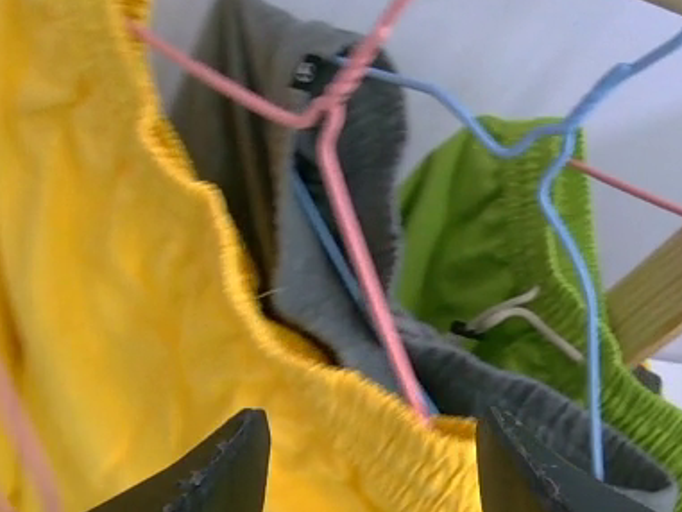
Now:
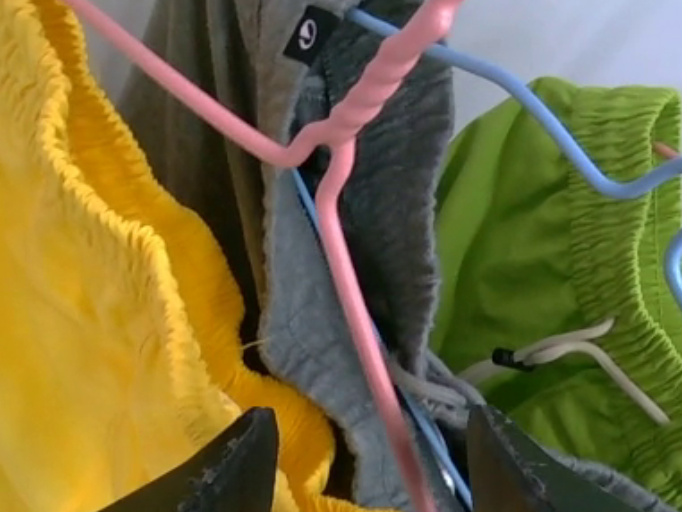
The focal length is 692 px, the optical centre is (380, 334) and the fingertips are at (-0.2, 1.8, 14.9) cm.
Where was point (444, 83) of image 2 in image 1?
[401, 106]
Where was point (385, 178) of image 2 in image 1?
[361, 177]
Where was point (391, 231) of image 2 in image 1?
[366, 212]
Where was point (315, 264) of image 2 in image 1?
[311, 243]
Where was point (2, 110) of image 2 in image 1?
[96, 126]
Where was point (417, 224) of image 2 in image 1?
[384, 205]
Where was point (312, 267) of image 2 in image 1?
[309, 245]
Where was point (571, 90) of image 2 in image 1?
[502, 122]
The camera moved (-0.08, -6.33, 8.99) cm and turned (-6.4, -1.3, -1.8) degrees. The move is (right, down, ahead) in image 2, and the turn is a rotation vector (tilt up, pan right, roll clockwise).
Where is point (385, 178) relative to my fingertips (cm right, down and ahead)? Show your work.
Match in image 1: (361, 177)
Lens distortion: small
Corrected for the turn = (361, 177) rotated by (6.4, 1.3, 1.8) degrees = (383, 93)
Shift in y = 93 - 178 = -85 px
Pixels from centre = 93 - 334 = -241 px
Depth = (focal length * move down - pixels from centre * move ahead) / shift = (692 * (-6.33) - (-241) * 8.99) / (-85) = (-4380.36 - (-2166.59)) / (-85) = -2213.77 / (-85) = 26.0 cm
Right of the camera = (x - centre x) * depth / focal length = (385 - 380) * 26.0 / 692 = 0.2 cm
Down from the camera = (y - centre y) * depth / focal length = (178 - 334) * 26.0 / 692 = -5.9 cm
From the fingertips = (right, down, depth) - fingertips = (0.2, -5.9, 26.0) - (-0.2, 1.8, 14.9) = (0.4, -7.7, 11.1) cm
Between the fingers? no
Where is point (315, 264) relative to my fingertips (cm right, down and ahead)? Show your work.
Match in image 1: (311, 243)
Lens distortion: small
Corrected for the turn = (311, 243) rotated by (6.4, 1.3, 1.8) degrees = (330, 161)
Shift in y = 161 - 264 = -103 px
Pixels from centre = 161 - 334 = -173 px
Depth = (focal length * move down - pixels from centre * move ahead) / shift = (692 * (-6.33) - (-173) * 8.99) / (-103) = (-4380.36 - (-1555.27)) / (-103) = -2825.09 / (-103) = 27.4 cm
Right of the camera = (x - centre x) * depth / focal length = (315 - 380) * 27.4 / 692 = -2.6 cm
Down from the camera = (y - centre y) * depth / focal length = (264 - 334) * 27.4 / 692 = -2.8 cm
From the fingertips = (right, down, depth) - fingertips = (-2.6, -2.8, 27.4) - (-0.2, 1.8, 14.9) = (-2.4, -4.6, 12.5) cm
Between the fingers? no
